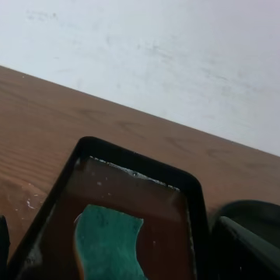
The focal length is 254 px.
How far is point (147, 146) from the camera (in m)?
0.480
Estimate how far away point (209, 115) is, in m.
0.599
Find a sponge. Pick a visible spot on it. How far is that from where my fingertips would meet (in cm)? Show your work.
Where the fingertips would meet: at (108, 229), depth ≈ 9.5 cm
Sponge: at (109, 264), depth ≈ 23.0 cm
Forward = object depth − fingertip depth = 23.0 − 9.5 = 13.5 cm
Right of the fingertips ≈ -0.1 cm
Down from the fingertips ≈ 8.0 cm
Total distance = √(forward² + right² + down²) = √(13.5² + (-0.1)² + 8.0²) = 15.7 cm
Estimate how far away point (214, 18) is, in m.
0.487
